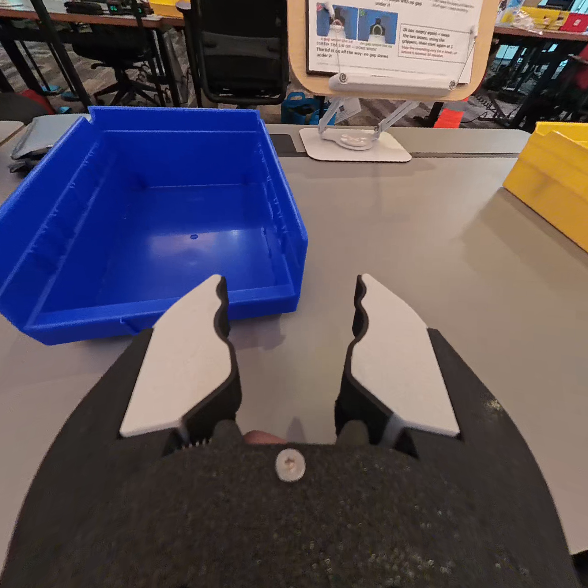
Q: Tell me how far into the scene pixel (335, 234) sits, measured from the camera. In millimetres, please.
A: 349 millimetres
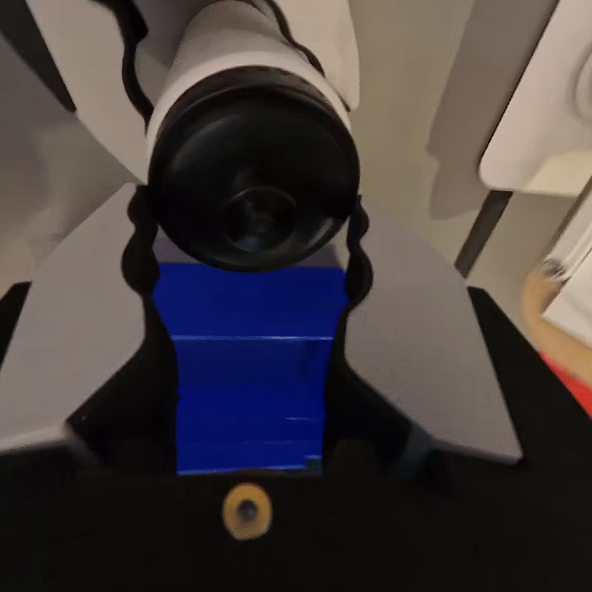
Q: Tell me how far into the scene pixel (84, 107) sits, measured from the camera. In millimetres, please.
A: 136 millimetres
